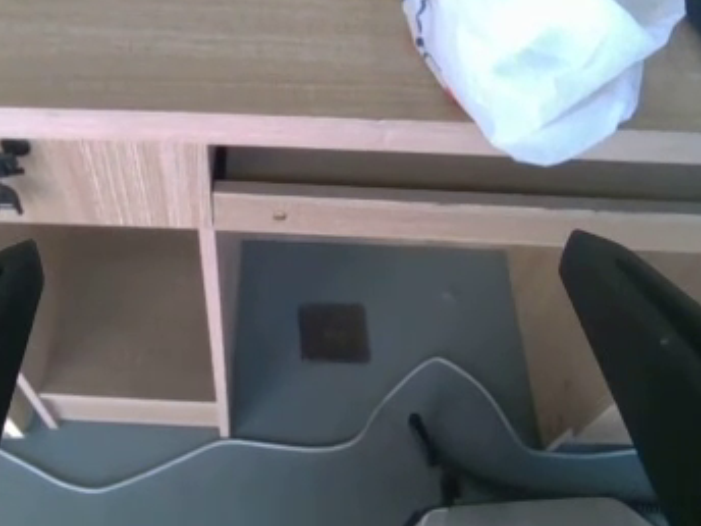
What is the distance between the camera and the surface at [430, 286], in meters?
1.192m
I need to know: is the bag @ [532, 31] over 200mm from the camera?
yes
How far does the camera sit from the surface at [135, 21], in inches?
18.4in
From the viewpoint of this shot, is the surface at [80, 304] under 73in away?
yes
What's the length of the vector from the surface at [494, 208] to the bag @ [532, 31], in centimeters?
19.0cm
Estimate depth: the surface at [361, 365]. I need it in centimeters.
108.7cm
